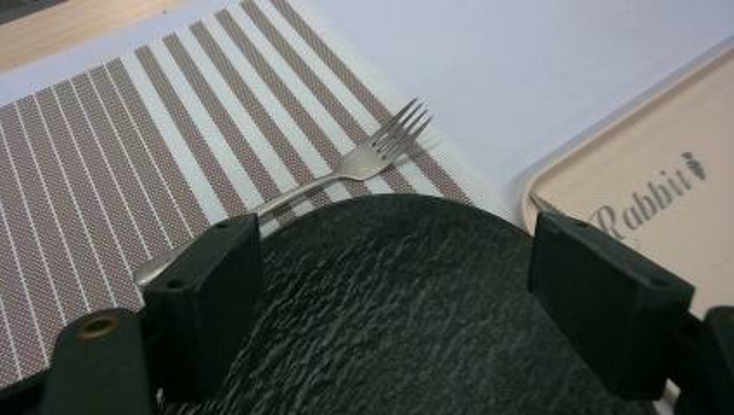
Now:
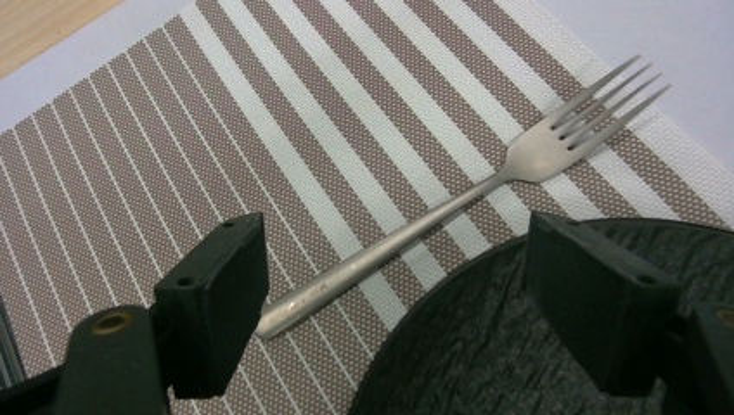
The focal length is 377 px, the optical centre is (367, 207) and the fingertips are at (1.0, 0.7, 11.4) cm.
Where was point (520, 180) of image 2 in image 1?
[349, 179]
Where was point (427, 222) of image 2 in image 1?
[279, 202]
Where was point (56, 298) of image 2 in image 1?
out of view
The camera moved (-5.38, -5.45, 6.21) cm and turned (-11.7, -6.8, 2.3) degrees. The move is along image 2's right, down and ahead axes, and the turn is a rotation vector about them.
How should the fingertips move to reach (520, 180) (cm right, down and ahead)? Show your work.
Match in image 1: (349, 179)
Lens distortion: small
With the camera's turn undone = (349, 179) rotated by (11.7, 6.8, -2.3) degrees = (391, 99)
Parallax in x = 391 - 520 = -129 px
Pixels from centre = 391 - 367 = 24 px
Depth = (focal length * move right - pixels from centre * move ahead) / parallax = (377 * (-5.38) - 24 * 6.21) / (-129) = (-2028.26 - 149.04) / (-129) = -2177.3 / (-129) = 16.9 cm
Right of the camera = (x - centre x) * depth / focal length = (520 - 367) * 16.9 / 377 = 6.9 cm
Down from the camera = (y - centre y) * depth / focal length = (180 - 207) * 16.9 / 377 = -1.2 cm
Offset = (right, down, depth) - fingertips = (6.9, -1.2, 16.9) - (1.0, 0.7, 11.4) = (5.9, -1.9, 5.5) cm
Between the fingers? no
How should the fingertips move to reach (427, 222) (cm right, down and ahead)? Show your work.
Match in image 1: (279, 202)
Lens distortion: small
With the camera's turn undone = (279, 202) rotated by (11.7, 6.8, -2.3) degrees = (322, 127)
Parallax in x = 322 - 427 = -105 px
Pixels from centre = 322 - 367 = -45 px
Depth = (focal length * move right - pixels from centre * move ahead) / parallax = (377 * (-5.38) - (-45) * 6.21) / (-105) = (-2028.26 - (-279.45)) / (-105) = -1748.81 / (-105) = 16.7 cm
Right of the camera = (x - centre x) * depth / focal length = (427 - 367) * 16.7 / 377 = 2.7 cm
Down from the camera = (y - centre y) * depth / focal length = (222 - 207) * 16.7 / 377 = 0.7 cm
Offset = (right, down, depth) - fingertips = (2.7, 0.7, 16.7) - (1.0, 0.7, 11.4) = (1.7, 0.0, 5.3) cm
Between the fingers? no
